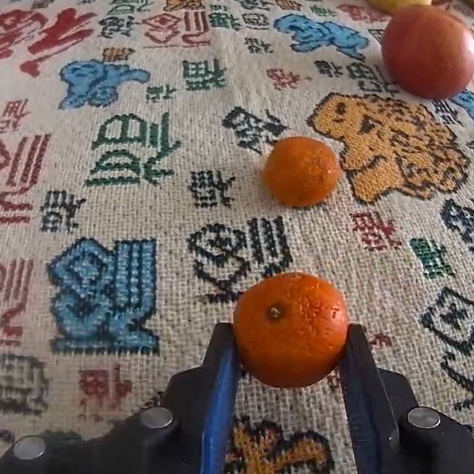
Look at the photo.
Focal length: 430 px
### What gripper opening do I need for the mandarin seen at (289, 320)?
3.0 centimetres.

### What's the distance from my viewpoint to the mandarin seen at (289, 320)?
10.5 centimetres.

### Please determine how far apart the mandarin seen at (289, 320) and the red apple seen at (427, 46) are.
21.2 centimetres.

